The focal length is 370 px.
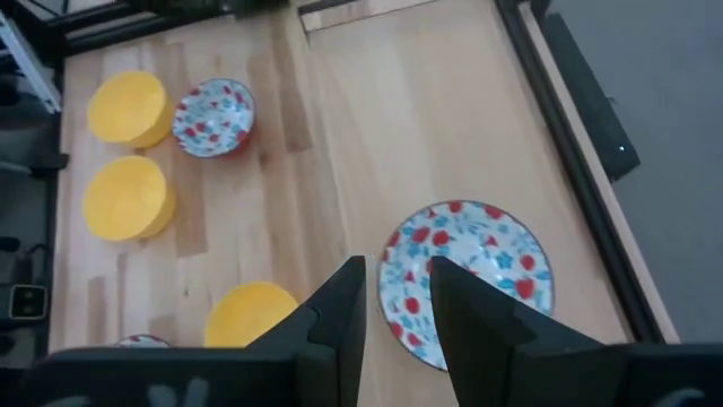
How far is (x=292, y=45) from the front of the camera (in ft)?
1.92

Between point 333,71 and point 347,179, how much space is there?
0.404ft

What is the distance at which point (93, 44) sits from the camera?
0.63m

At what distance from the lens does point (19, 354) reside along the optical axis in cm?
47.9

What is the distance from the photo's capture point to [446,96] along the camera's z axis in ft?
1.19

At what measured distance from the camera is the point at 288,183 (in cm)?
51.8

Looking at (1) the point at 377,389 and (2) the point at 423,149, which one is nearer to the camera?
(1) the point at 377,389

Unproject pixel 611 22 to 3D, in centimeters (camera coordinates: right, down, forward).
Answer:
(101.3, -75.1, 147.8)

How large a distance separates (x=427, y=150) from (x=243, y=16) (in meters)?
0.46

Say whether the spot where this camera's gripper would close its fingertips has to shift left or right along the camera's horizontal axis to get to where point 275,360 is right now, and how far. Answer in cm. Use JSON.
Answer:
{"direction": "left", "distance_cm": 1.9}

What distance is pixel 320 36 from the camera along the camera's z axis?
401mm

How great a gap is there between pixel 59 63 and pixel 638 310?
0.94 metres

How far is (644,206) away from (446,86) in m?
1.26

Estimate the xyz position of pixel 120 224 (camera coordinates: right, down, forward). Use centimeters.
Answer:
(-34.3, 2.5, 51.3)

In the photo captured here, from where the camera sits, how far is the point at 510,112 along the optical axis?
1.147 feet

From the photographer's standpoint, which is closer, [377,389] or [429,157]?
[377,389]

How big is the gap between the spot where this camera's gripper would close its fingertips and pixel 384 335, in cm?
21.6

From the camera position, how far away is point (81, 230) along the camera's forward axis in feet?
1.75

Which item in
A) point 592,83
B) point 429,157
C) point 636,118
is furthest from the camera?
point 636,118

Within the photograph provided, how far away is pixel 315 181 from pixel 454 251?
0.28m

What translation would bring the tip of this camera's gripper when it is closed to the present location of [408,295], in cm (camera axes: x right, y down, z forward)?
(2.2, 4.6, 15.6)

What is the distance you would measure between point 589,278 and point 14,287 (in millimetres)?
655

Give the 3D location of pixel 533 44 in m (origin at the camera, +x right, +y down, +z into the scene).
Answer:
(0.243, -0.230, 0.517)

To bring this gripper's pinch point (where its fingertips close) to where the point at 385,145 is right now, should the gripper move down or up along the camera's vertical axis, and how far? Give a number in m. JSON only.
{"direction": "up", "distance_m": 0.077}

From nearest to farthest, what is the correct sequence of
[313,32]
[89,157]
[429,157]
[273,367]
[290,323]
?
[273,367]
[290,323]
[429,157]
[313,32]
[89,157]

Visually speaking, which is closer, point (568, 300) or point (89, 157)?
point (568, 300)

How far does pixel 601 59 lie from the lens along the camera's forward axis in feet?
4.71
